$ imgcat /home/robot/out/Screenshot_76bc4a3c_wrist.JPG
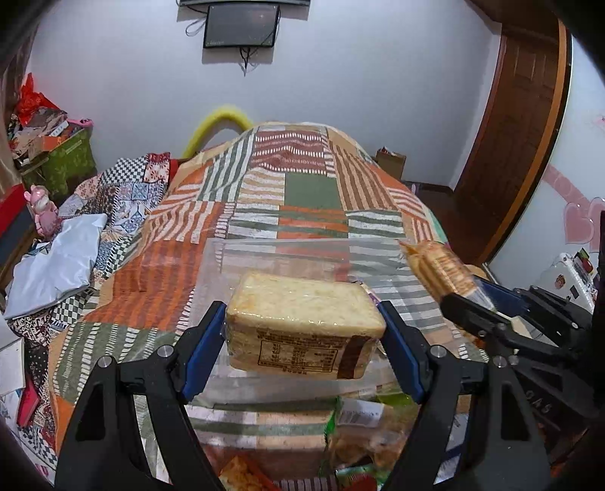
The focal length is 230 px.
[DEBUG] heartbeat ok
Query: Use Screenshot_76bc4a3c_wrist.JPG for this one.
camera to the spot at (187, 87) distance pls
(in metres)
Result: 1.028
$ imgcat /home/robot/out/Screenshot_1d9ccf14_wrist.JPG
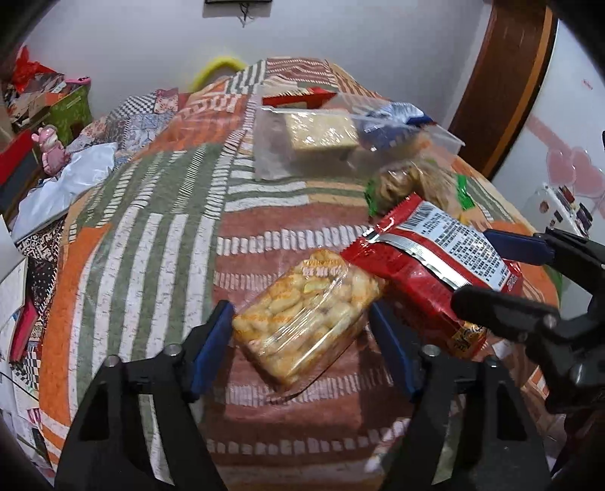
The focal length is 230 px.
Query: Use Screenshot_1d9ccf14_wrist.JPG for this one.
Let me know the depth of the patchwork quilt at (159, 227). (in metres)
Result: 0.165
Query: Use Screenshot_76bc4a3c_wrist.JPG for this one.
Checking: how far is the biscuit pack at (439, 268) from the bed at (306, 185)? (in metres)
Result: 0.354
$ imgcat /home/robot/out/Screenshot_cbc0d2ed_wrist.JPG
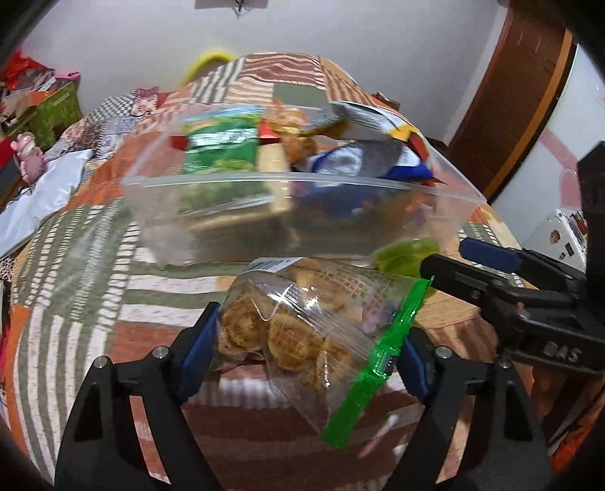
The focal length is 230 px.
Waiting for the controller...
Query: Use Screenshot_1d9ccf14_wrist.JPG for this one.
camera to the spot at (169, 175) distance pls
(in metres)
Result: 0.204
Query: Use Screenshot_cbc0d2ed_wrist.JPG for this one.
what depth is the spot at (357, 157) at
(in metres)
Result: 0.139
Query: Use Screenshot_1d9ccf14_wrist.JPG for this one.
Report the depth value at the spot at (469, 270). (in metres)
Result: 0.106
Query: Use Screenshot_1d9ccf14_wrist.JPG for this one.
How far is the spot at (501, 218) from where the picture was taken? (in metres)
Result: 0.249
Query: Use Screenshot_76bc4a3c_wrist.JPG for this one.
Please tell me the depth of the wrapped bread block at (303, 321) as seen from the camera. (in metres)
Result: 0.094
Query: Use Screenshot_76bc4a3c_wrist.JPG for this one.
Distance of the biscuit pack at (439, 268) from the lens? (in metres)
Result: 0.146
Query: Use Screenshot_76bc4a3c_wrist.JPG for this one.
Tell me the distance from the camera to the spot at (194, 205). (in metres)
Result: 0.388
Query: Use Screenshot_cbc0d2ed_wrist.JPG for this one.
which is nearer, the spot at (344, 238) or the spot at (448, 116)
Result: spot at (344, 238)
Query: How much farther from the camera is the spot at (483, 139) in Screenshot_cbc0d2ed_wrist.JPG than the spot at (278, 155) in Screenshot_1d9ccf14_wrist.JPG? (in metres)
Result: 1.211
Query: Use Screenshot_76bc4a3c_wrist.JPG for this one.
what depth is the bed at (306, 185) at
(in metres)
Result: 0.461
